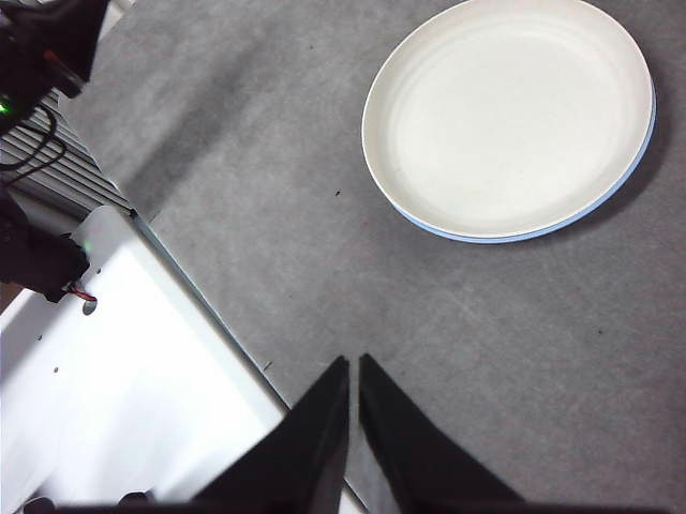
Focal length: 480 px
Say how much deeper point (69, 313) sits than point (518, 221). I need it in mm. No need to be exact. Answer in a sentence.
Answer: The offset in depth of point (69, 313) relative to point (518, 221) is 162 millimetres.
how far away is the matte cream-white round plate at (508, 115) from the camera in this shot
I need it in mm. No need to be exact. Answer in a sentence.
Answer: Looking through the camera, the matte cream-white round plate at (508, 115) is about 375 millimetres away.
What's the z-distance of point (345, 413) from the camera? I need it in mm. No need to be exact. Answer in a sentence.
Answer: Along the camera's viewing axis, point (345, 413) is 107 millimetres out.
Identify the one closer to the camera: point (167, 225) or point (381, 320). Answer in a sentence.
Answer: Of point (167, 225) and point (381, 320), the one in front from the camera's view is point (381, 320).
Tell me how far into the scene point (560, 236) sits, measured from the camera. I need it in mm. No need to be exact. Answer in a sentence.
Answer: The distance from the camera to point (560, 236) is 334 millimetres.
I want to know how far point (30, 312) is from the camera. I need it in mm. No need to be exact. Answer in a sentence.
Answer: Seen from the camera, point (30, 312) lies at a depth of 525 millimetres.
